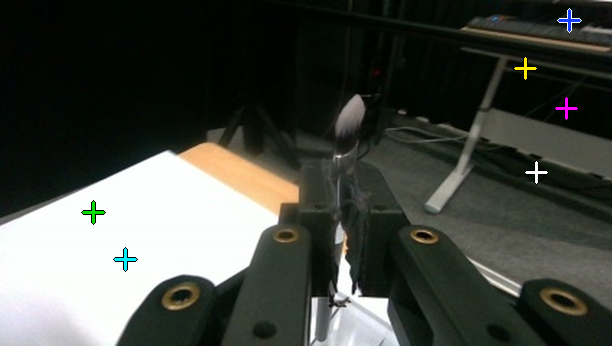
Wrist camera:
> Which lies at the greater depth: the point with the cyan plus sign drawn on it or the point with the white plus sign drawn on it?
point with the white plus sign drawn on it
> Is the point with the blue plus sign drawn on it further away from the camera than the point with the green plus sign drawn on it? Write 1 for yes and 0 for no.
1
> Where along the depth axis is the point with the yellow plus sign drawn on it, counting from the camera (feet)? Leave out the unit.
4.8
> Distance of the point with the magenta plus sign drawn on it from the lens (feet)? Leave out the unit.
4.8
